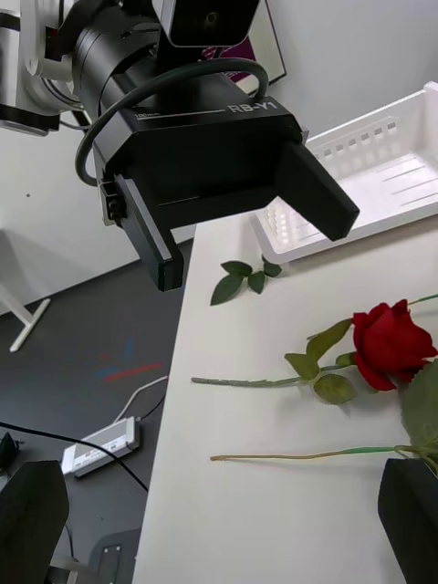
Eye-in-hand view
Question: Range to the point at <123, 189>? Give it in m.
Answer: 0.169 m

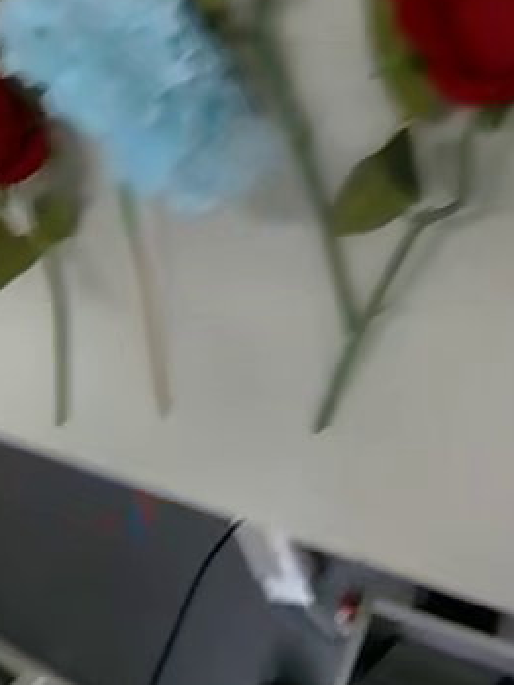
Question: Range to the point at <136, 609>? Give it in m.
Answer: 2.301 m

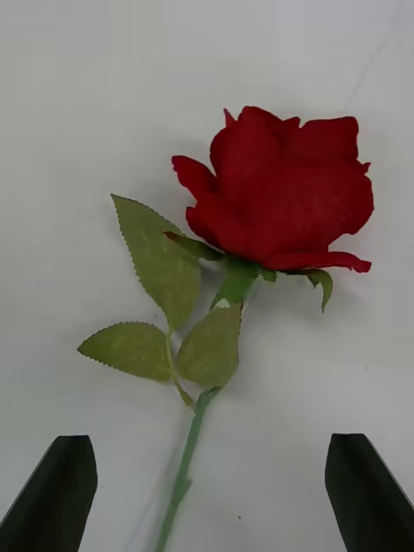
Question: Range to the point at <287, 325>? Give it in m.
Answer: 0.183 m

